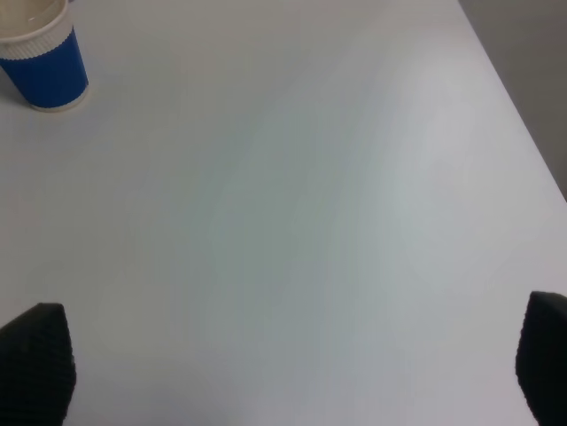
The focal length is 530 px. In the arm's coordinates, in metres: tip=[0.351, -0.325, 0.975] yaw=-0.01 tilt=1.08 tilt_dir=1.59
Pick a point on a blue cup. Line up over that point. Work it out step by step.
Blue cup: pixel (39, 58)
Spot straight below the gripper: below the image
Error right in the image ~ -0.201 m
Error up in the image ~ 0.314 m
Image right, in the arm's axes = (cos(yaw), sin(yaw)) = (cos(-0.01), sin(-0.01)) = (1.000, -0.010)
Image up, in the arm's axes = (-sin(yaw), cos(yaw)) = (0.010, 1.000)
Move = error right * image right + error up * image up = -0.201 * (1.000, -0.010) + 0.314 * (0.010, 1.000) = (-0.198, 0.316) m
Target = tip + move = (0.351, -0.325) + (-0.198, 0.316) = (0.153, -0.009) m
Distance to move = sqrt((-0.198)**2 + 0.316**2) = 0.373 m
Lined up to begin with (within 0.02 m)? 0.373 >= 0.02, so no
